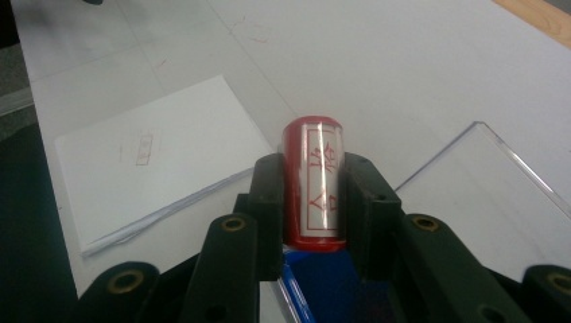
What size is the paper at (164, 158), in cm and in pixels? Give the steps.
Physical size ≈ 15.1 cm
Endpoints: (69, 197), (254, 123)
Size in pixels = √((254 − 69)² + (197 − 123)²) = 199 px
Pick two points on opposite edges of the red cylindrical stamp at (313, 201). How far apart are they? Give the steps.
Physical size ≈ 4.4 cm
Endpoints: (313, 116), (313, 249)
Size in pixels = 249 − 116 = 133 px
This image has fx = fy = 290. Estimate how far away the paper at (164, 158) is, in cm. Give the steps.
Distance from the camera = focal length × physical size ÷ size in pixels = 290 × 15.1 ÷ 199 = 22.0 cm
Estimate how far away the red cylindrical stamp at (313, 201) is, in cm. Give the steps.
Distance from the camera = focal length × physical size ÷ size in pixels = 290 × 4.4 ÷ 133 = 9.6 cm
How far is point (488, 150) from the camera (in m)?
0.246
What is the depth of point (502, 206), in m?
0.221
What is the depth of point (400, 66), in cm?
29.5
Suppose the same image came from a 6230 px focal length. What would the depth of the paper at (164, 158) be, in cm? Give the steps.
Distance from the camera = focal length × physical size ÷ size in pixels = 6230 × 15.1 ÷ 199 = 472.7 cm
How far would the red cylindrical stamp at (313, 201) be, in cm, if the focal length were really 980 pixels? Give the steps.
Distance from the camera = focal length × physical size ÷ size in pixels = 980 × 4.4 ÷ 133 = 32.4 cm
